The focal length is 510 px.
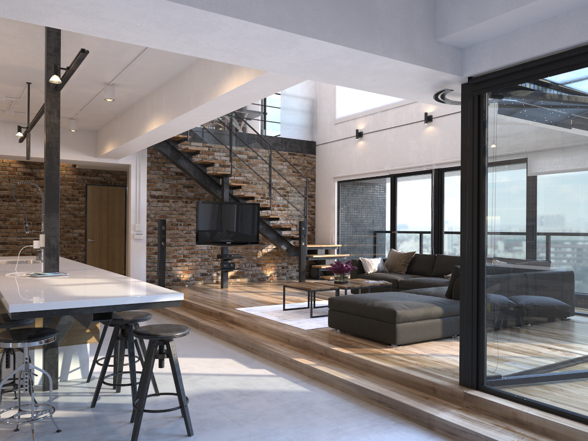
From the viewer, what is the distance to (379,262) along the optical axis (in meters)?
8.04

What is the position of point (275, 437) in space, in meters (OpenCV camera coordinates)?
(-0.11, 1.26, 3.06)

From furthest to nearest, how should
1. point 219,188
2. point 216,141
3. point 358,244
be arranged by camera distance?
point 358,244, point 219,188, point 216,141

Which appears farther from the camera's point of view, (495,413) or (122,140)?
(122,140)

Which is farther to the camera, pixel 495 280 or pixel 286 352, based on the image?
pixel 286 352

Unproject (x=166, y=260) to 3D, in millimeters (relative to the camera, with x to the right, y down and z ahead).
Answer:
(-2308, 590, 9197)

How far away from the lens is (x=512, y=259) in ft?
10.4

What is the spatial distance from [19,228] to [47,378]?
6.52 m

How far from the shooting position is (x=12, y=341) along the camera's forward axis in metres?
2.83

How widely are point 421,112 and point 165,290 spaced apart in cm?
674

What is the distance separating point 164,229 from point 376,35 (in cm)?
656

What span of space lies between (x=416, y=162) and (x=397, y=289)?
8.09 feet

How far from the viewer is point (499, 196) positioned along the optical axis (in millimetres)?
3263

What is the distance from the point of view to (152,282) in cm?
906

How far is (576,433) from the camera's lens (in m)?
2.72

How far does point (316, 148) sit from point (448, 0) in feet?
26.1

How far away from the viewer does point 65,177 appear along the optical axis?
9.90 m

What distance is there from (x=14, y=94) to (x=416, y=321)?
5368 millimetres

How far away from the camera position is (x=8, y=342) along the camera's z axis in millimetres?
2836

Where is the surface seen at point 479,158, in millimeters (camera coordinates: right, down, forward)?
(1229, -460, 3368)

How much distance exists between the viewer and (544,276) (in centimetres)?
301

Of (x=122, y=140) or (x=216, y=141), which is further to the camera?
(x=216, y=141)

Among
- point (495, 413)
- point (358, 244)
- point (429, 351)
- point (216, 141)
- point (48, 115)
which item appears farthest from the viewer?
point (358, 244)
